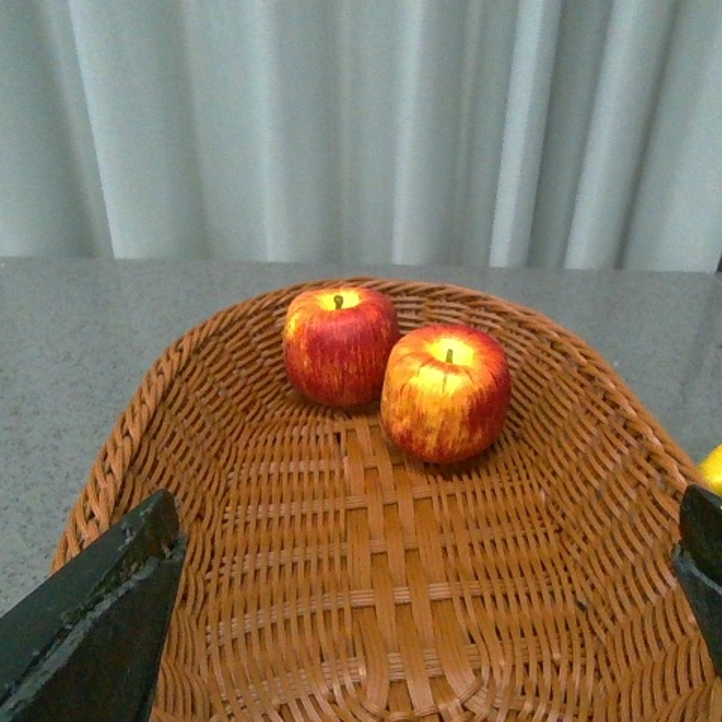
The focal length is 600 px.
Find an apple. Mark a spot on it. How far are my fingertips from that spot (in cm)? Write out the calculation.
Where the fingertips would meet: pixel (424, 478), depth ≈ 10.2 cm
Apple: pixel (445, 397), depth ≈ 28.5 cm
Forward = object depth - fingertip depth = 28.5 - 10.2 = 18.3 cm
Right of the fingertips ≈ 2.8 cm
Down from the fingertips ≈ -0.5 cm
Distance = √(forward² + right² + down²) = √(18.3² + 2.8² + (-0.5)²) = 18.5 cm
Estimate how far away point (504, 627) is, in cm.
23.8
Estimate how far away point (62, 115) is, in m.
0.614
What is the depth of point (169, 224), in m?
0.635
